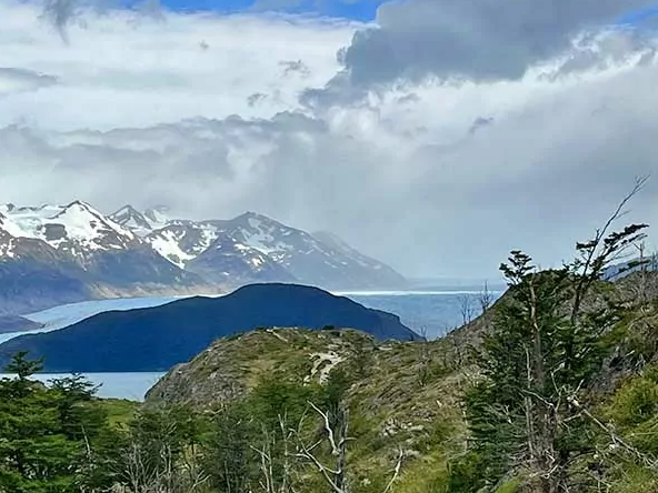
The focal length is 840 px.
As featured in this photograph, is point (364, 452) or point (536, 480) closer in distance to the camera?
point (536, 480)

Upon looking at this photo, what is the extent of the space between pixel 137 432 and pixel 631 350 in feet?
143

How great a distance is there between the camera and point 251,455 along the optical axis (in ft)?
211

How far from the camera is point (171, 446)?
71921 millimetres

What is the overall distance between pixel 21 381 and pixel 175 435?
48.2ft

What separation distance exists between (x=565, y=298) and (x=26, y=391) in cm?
6079

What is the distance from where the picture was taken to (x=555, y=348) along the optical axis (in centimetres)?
2774

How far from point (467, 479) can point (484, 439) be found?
2261 mm

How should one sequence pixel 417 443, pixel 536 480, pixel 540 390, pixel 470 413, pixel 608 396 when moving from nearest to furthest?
pixel 540 390, pixel 536 480, pixel 608 396, pixel 470 413, pixel 417 443

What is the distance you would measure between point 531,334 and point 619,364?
56.0 ft

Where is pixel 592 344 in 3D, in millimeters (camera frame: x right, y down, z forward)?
(8920, 3327, 28546)

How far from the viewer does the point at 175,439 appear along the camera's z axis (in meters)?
73.9

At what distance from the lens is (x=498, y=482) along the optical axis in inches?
1509

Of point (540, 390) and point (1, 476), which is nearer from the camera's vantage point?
point (540, 390)

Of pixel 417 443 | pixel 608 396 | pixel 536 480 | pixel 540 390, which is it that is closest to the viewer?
pixel 540 390

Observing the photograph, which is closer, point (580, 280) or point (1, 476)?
point (580, 280)

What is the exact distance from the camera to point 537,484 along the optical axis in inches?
1178

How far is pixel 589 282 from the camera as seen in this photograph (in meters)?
25.5

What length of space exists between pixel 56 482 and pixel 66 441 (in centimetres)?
623

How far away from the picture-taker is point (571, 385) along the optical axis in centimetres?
2903

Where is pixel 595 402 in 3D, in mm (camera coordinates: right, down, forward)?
(12176, 7149, 38638)

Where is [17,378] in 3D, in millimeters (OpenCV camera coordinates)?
(-29270, 12364, 77927)

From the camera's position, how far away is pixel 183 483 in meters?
72.9
